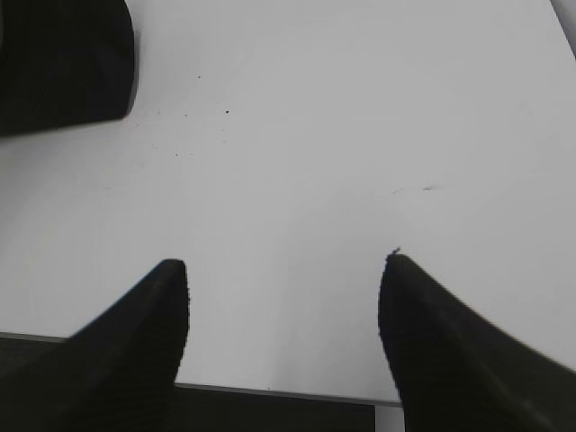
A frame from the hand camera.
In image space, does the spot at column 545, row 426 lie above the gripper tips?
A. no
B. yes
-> A. no
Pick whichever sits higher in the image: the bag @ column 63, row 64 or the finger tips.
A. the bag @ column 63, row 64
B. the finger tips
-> A. the bag @ column 63, row 64
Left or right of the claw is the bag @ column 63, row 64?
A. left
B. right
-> A. left
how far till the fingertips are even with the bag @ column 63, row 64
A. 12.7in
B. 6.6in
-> A. 12.7in
